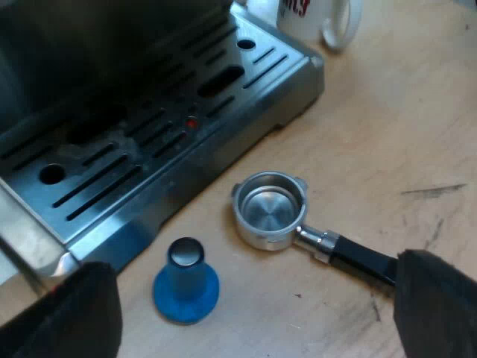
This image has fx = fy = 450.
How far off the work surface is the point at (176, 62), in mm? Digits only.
55
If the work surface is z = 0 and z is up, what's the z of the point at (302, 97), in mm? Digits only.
27
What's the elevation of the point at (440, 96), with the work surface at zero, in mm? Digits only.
0
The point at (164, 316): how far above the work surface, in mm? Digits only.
0
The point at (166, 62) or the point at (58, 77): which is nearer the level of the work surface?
point at (166, 62)
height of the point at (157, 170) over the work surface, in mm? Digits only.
54
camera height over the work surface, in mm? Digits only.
338
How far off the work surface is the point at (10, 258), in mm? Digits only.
48
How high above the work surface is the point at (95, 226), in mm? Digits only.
54
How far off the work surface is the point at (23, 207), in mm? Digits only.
55
